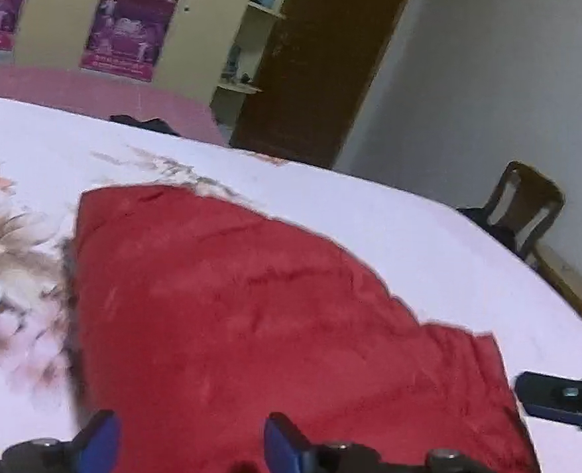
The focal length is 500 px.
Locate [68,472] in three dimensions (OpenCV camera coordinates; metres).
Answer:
(-0.044, 0.047, 0.085)

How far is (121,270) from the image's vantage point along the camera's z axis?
0.751ft

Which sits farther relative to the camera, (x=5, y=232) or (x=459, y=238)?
(x=459, y=238)

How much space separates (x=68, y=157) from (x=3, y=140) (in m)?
0.08

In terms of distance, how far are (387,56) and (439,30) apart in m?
0.47

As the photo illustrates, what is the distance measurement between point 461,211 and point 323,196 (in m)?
1.74

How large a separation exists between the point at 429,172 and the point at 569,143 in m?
0.98

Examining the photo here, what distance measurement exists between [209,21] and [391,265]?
7.111 ft

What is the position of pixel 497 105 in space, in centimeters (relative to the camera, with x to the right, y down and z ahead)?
(115.3, -73.5, 251.8)

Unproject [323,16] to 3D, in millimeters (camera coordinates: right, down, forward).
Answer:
(254, -1415, 2991)

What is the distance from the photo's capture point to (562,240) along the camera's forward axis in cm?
207.8

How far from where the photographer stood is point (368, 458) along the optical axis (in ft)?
0.31

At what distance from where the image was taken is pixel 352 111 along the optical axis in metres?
3.45

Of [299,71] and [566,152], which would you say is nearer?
[566,152]

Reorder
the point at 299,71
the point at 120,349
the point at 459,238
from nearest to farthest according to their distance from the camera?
the point at 120,349 < the point at 459,238 < the point at 299,71

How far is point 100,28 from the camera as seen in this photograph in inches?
85.71

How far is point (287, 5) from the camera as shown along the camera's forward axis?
2.87m

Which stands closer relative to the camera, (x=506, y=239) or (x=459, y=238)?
(x=459, y=238)

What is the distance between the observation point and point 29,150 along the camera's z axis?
0.47 m

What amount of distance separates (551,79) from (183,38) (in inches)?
73.84

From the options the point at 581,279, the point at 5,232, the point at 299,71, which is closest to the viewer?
the point at 5,232

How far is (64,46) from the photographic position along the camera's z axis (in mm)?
2146

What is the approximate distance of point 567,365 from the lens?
1.994 feet
